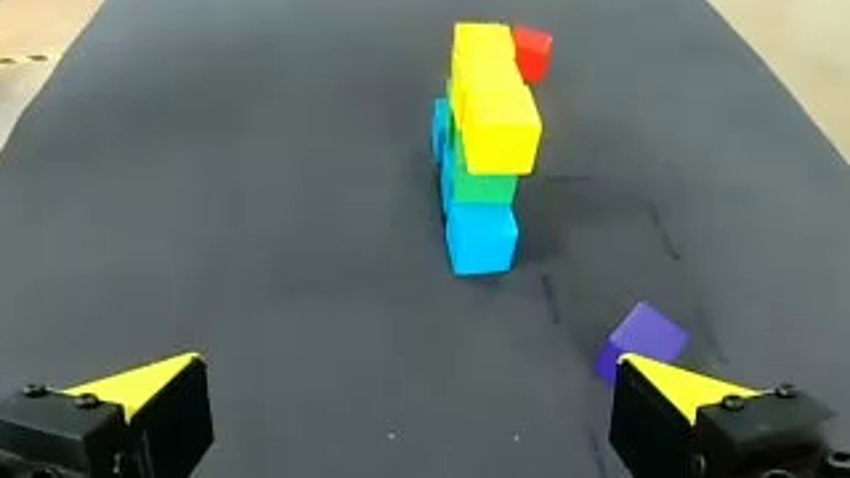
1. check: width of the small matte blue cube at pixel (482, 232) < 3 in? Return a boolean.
true
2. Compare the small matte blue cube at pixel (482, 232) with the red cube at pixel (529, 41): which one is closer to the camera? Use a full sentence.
Comparing the small matte blue cube at pixel (482, 232) and the red cube at pixel (529, 41), the smaller distance from the camera belongs to the small matte blue cube.
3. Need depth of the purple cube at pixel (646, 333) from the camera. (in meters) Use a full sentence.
The range from the camera to the purple cube at pixel (646, 333) is 0.232 m.
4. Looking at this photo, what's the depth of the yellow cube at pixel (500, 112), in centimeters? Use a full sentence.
From the viewpoint of this photo, the yellow cube at pixel (500, 112) is 24.8 cm away.
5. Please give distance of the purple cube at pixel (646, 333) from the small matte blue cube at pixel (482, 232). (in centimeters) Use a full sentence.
distance from the purple cube at pixel (646, 333) to the small matte blue cube at pixel (482, 232) is roughly 9.4 cm
